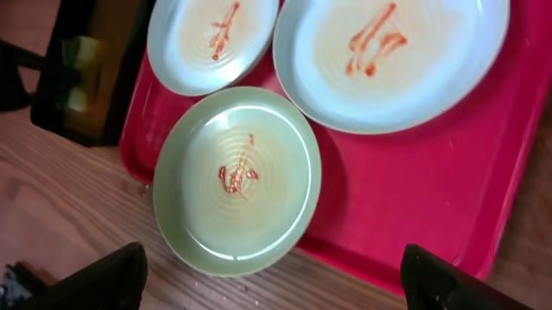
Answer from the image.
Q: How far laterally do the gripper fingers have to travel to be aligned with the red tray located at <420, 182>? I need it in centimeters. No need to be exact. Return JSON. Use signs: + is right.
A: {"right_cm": 12}
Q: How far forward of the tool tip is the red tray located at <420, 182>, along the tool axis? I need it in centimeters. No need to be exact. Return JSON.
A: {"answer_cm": 13}
